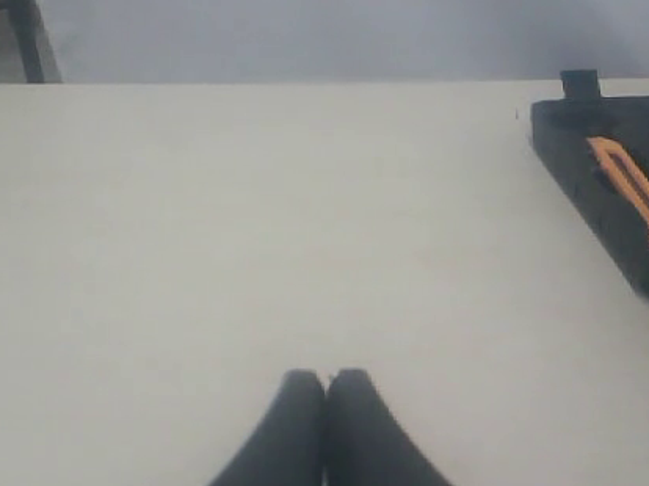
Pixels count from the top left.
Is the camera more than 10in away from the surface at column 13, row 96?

Yep.

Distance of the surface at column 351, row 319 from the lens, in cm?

Approx. 38.9cm.

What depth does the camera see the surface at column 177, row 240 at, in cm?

Approx. 44.2cm.

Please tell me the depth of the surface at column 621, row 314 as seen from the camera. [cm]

Approx. 37.7cm.

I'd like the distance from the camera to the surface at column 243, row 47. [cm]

Approx. 71.4cm.

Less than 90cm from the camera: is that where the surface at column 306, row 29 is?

Yep.

